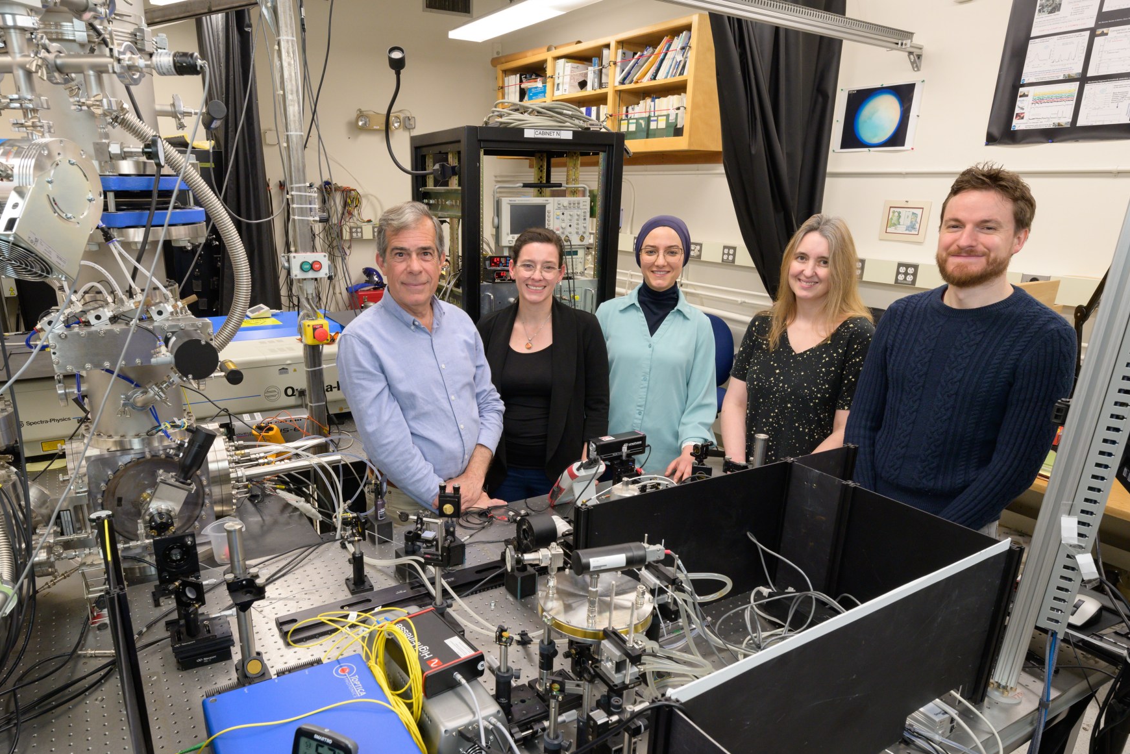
Operator: Guess how far the older man in light blue shirt located at (419,373) is from the lens. [meters] Roughly is fine.
Robot: 2.2 m
Operator: Let's figure out how wide the bearded man in navy sweater located at (965,369) is. [meters] Roughly is fine.
Robot: 0.4 m
Operator: If you measured straight from the black enclosure box located at (806,535) to the bearded man in navy sweater located at (965,369) with a ruler, what would you get? [meters] Roughly is fine.
Robot: 0.5 m
Operator: Give me the width of the older man in light blue shirt located at (419,373), please. [meters] Roughly is fine.
Robot: 0.4 m
Operator: What depth does the camera see the bearded man in navy sweater located at (965,369) at? [meters] Roughly is fine.
Robot: 1.8 m
